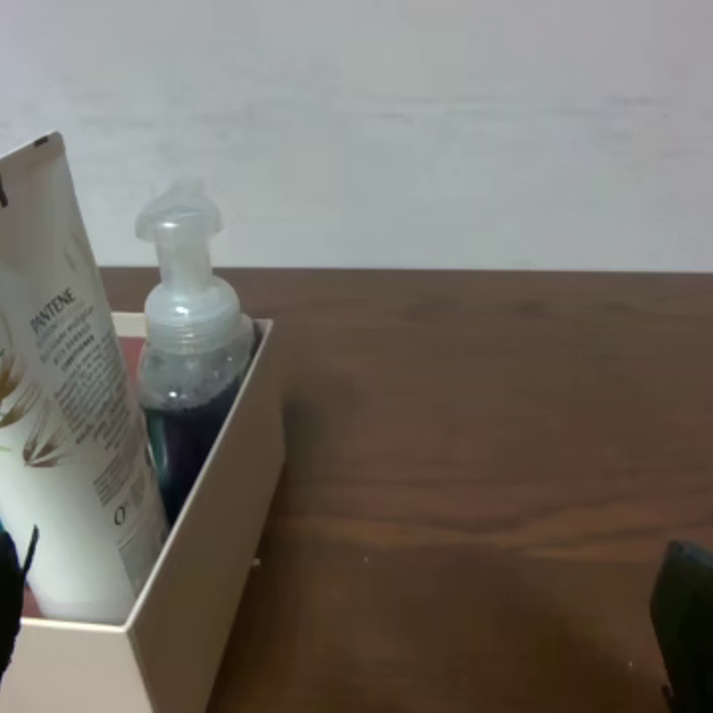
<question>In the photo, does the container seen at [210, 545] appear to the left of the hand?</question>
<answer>yes</answer>
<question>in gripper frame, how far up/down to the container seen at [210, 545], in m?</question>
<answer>It's 0.098 m down in the gripper's frame.</answer>
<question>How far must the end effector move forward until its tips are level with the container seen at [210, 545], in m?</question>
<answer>Close to 0.121 m.</answer>
